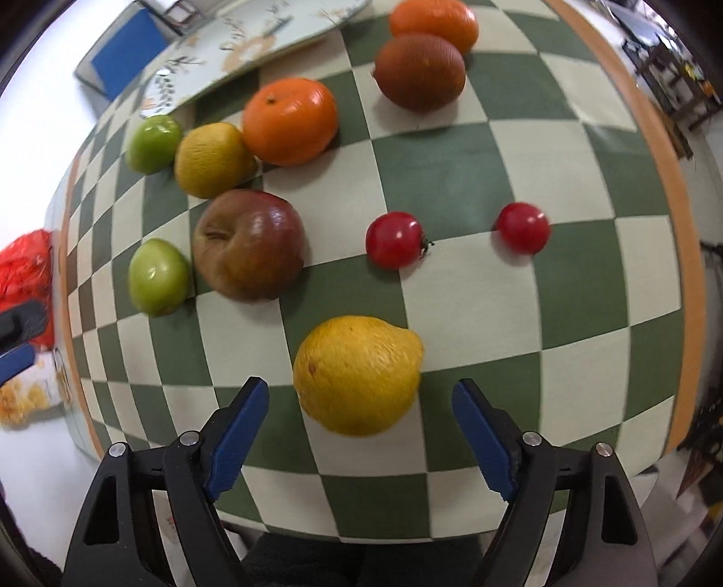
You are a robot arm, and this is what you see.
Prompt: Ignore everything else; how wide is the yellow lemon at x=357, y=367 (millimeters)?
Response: 59 mm.

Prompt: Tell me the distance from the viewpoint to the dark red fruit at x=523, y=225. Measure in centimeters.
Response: 12.1 cm.

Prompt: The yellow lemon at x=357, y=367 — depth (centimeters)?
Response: 11.6 cm.

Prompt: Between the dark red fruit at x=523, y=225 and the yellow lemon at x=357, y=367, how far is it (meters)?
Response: 0.109 m.

